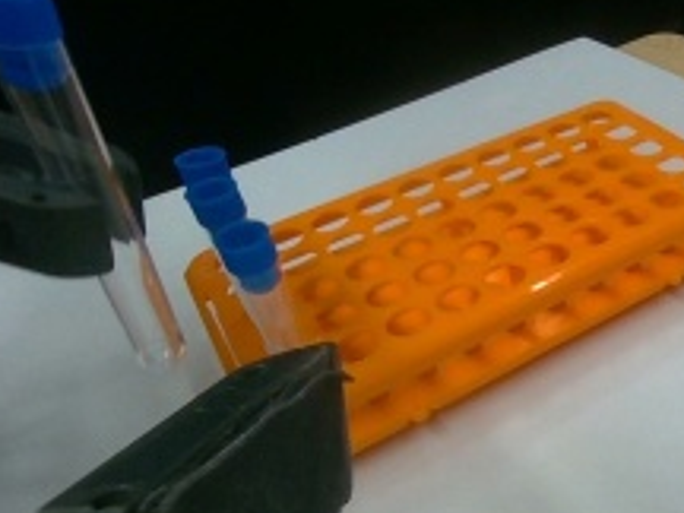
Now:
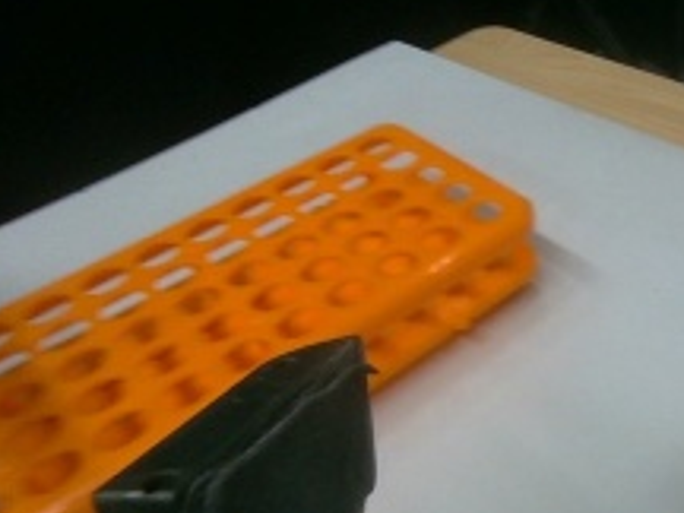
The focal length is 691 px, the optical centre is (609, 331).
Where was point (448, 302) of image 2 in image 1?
[663, 259]
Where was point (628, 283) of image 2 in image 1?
out of view
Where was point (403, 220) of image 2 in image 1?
[629, 182]
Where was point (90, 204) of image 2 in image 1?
[322, 150]
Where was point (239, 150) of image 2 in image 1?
[448, 117]
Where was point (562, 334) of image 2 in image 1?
out of view
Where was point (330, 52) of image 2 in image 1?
[484, 50]
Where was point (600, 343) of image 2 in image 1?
out of view
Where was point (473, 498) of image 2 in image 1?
out of view
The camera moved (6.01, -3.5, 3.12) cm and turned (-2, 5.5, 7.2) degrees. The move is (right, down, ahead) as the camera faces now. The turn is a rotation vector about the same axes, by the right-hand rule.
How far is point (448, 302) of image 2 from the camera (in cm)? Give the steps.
Same point in image 1: (663, 259)
Lens distortion: small
Without the rotation = (663, 259) rotated by (2, -5.5, -7.2) degrees = (586, 233)
Shift in x = 586 − 448 = 138 px
Pixels from centre = 586 − 609 = -23 px
Depth = (focal length × move right − pixels from centre × move ahead) ÷ shift = (691 × 6.01 − (-23) × 3.12) ÷ 138 = (4152.91 − (-71.76)) ÷ 138 = 4224.67 ÷ 138 = 30.6 cm
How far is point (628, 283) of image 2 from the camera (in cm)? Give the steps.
Same point in image 1: out of view, so can't triangulate
Estimated depth ≈ 33.7 cm
